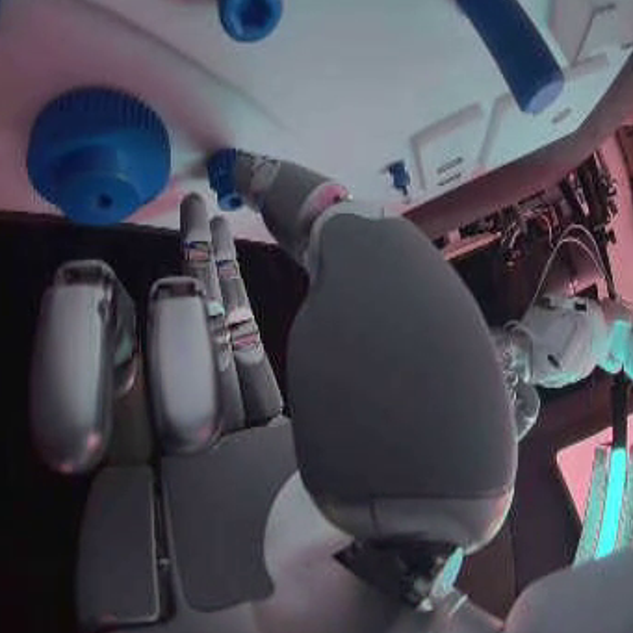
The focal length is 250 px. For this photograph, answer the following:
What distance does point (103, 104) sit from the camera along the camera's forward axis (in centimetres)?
5.0

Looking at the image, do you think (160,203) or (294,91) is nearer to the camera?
(294,91)

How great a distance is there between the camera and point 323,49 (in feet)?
0.219

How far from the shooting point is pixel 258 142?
10.7cm

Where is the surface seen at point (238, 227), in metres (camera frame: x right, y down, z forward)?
(-0.063, -0.058, 0.192)

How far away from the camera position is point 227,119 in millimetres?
86

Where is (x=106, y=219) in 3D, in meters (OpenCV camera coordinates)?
(-0.091, -0.032, 0.081)

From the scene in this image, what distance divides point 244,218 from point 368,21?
145 mm

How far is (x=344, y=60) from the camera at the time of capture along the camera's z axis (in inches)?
2.88

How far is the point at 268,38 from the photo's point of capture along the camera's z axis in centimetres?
5.6

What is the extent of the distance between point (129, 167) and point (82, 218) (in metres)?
0.032

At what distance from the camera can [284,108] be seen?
92mm

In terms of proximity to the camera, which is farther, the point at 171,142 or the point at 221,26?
the point at 171,142

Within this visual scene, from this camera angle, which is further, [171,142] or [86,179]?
[171,142]

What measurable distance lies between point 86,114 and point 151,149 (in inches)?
1.07

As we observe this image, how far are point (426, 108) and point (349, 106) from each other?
0.051 metres

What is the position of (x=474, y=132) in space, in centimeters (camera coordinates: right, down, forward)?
(11.9, -10.2, 14.4)

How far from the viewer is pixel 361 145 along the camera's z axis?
0.138 m

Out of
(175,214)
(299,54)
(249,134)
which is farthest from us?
(175,214)

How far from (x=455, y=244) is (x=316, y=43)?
1669 millimetres

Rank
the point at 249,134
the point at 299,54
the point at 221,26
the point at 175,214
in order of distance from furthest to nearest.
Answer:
the point at 175,214 → the point at 249,134 → the point at 299,54 → the point at 221,26

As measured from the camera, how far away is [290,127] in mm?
104

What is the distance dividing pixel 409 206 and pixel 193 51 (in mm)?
293
